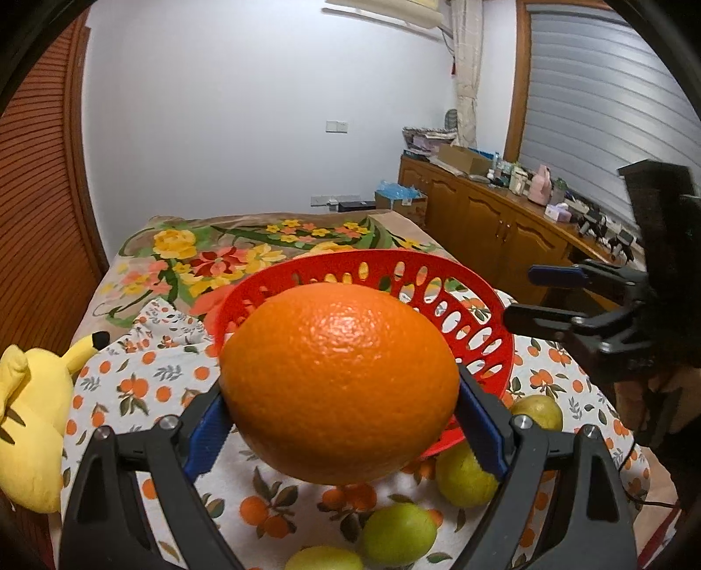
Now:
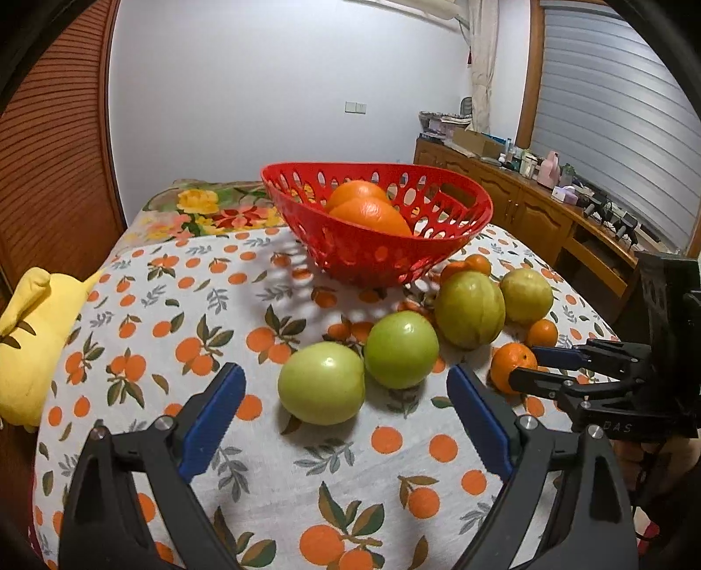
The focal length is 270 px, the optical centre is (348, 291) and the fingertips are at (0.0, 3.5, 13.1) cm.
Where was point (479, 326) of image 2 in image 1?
[480, 502]
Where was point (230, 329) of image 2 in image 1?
[220, 498]
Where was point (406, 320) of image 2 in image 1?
[406, 518]
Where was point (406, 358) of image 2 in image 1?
[405, 552]
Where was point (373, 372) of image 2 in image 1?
[373, 558]
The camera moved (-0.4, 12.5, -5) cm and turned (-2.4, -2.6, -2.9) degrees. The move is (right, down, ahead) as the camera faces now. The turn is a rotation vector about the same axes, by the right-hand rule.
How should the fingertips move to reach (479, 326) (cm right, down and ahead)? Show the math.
Same point in image 1: (480, 502)
Lens distortion: too large to triangulate
Depth ≈ 18.8 cm
Right of the camera ≈ 10.0 cm
Down from the camera ≈ 2.6 cm
Offset = (right, down, depth) - fingertips = (10.0, 2.6, 18.8) - (0.0, 3.5, 13.1) = (10.0, -0.9, 5.7) cm
Would the fingertips close on that exact spot? no
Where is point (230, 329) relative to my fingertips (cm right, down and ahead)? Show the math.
Same point in image 1: (220, 498)
Lens distortion: too large to triangulate
Depth ≈ 21.6 cm
Right of the camera ≈ -10.2 cm
Down from the camera ≈ 3.3 cm
Offset = (right, down, depth) - fingertips = (-10.2, 3.3, 21.6) - (0.0, 3.5, 13.1) = (-10.2, -0.2, 8.5) cm
Would the fingertips close on that exact spot? no
